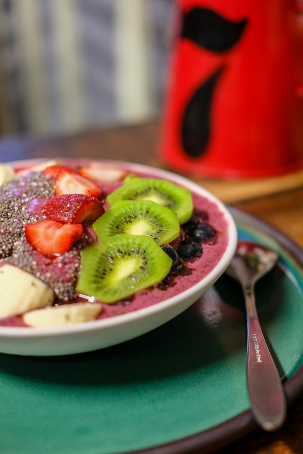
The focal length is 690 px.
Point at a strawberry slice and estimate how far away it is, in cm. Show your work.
Position in the image: (73, 208)
Endpoints: (42, 208), (103, 208)
Apparent size = 103 − 42 = 61 px
True size ≈ 3.4 cm
Depth = focal length × true size / apparent size = 690 × 3.4 / 61 = 38.5 cm
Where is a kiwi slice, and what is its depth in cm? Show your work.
Position in the image: (121, 267)
Endpoints: (78, 279), (166, 254)
Apparent size = √((166 − 78)² + (279 − 254)²) = 91 px
True size ≈ 4.9 cm
Depth = focal length × true size / apparent size = 690 × 4.9 / 91 = 37.2 cm
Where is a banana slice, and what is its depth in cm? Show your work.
Position in the image: (62, 314)
Endpoints: (23, 320), (101, 308)
Apparent size = √((101 − 23)² + (320 − 308)²) = 79 px
True size ≈ 3.9 cm
Depth = focal length × true size / apparent size = 690 × 3.9 / 79 = 34.1 cm
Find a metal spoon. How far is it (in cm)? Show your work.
Position in the image: (257, 346)
Endpoints: (247, 243), (269, 429)
Apparent size = √((269 − 247)² + (429 − 243)²) = 187 px
True size ≈ 9.7 cm
Depth = focal length × true size / apparent size = 690 × 9.7 / 187 = 35.8 cm
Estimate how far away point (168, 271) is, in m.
0.370
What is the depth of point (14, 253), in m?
0.375
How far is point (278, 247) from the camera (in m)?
0.475
